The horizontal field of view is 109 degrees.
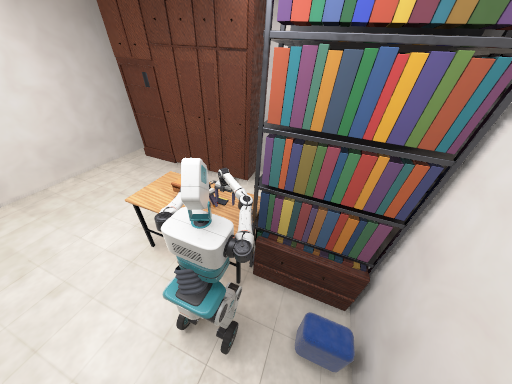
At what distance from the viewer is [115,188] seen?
2.970 m

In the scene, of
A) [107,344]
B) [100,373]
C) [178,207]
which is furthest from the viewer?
[107,344]

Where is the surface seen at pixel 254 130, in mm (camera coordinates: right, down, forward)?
(-25, -1011, 2995)

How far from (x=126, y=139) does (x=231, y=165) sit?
247.1 centimetres

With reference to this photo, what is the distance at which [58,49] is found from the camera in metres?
2.612

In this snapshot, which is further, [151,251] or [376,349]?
[151,251]

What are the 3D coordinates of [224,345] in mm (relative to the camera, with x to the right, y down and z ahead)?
(-225, 1099, 1303)

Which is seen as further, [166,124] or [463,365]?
[166,124]

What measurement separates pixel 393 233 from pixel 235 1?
2780mm

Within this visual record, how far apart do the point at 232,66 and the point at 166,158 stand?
89.95 inches

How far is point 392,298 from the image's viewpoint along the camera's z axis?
1.121 metres

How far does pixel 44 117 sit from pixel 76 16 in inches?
61.83

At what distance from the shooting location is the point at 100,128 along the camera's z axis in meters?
3.357

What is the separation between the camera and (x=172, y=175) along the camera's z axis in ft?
6.761

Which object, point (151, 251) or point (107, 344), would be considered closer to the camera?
point (107, 344)

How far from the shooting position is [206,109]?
2838 mm

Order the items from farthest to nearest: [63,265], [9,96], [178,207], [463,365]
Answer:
[9,96] > [63,265] > [178,207] > [463,365]

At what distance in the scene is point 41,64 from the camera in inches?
98.43

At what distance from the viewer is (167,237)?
0.866 m

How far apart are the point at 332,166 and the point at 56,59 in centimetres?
406.1

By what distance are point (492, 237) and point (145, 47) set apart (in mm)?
3903

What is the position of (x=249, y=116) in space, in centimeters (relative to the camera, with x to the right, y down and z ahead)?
(-9.6, -111.1, 268.1)

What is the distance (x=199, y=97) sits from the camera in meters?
2.773
